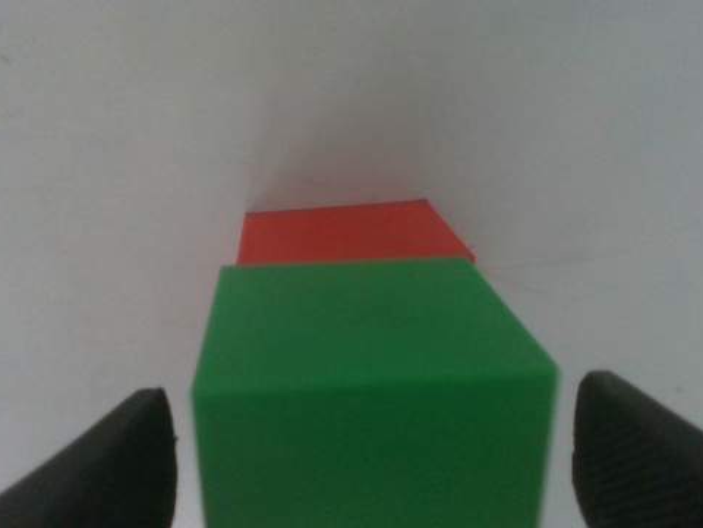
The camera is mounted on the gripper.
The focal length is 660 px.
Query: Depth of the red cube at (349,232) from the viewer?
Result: 0.152 m.
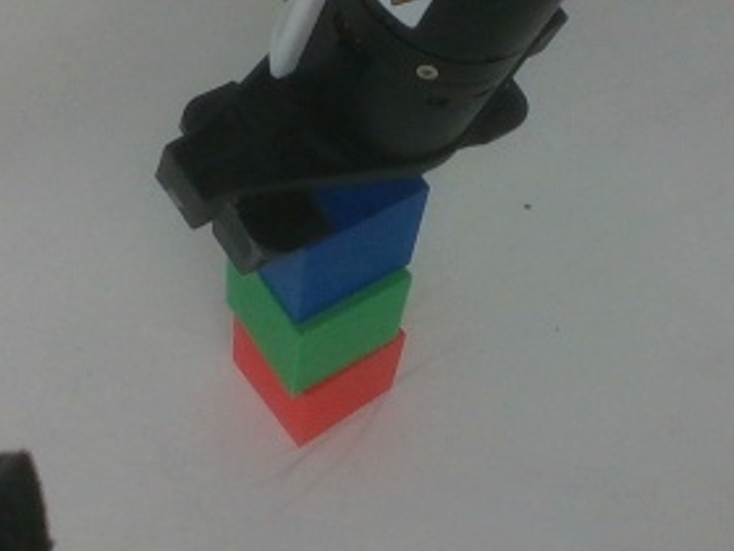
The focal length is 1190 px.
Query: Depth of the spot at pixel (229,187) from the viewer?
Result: 0.316 m.
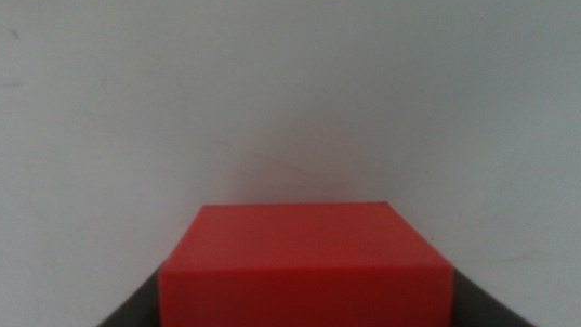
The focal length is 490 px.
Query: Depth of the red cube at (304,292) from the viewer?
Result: 0.093 m.
